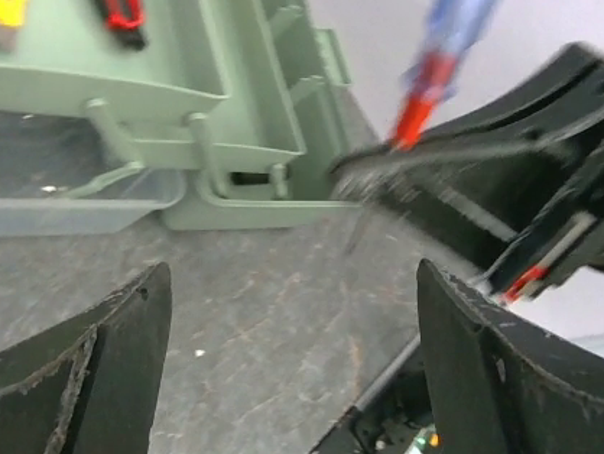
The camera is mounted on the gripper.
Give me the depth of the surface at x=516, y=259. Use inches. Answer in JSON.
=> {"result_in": 9.4}
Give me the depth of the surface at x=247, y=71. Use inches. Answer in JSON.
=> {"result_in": 21.7}
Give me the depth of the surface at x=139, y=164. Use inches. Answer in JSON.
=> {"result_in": 16.4}
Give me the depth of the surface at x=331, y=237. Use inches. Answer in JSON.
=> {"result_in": 28.9}
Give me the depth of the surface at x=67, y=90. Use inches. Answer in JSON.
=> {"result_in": 12.7}
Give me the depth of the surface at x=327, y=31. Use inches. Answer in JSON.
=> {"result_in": 28.8}
